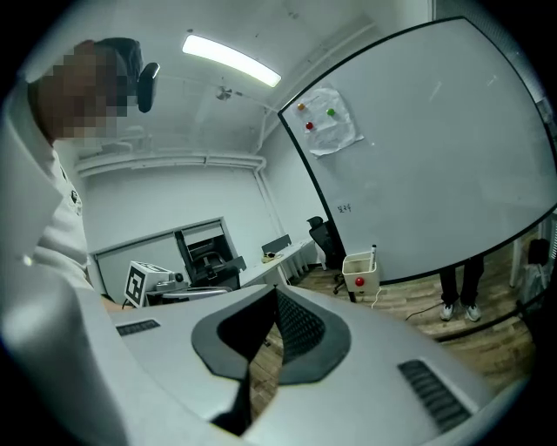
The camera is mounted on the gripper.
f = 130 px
the surface at column 298, row 145 depth from viewpoint (cm):
53
nearest pick (the surface at column 175, row 293, the surface at column 259, row 225):
surface at column 175, row 293
depth separation the surface at column 185, row 267 to the surface at column 235, row 199 (cm):
85
farther target (the surface at column 361, row 275, the surface at column 289, row 217):
surface at column 289, row 217
straight-line distance the surface at column 289, row 217 to the surface at column 361, row 275 (cm):
266
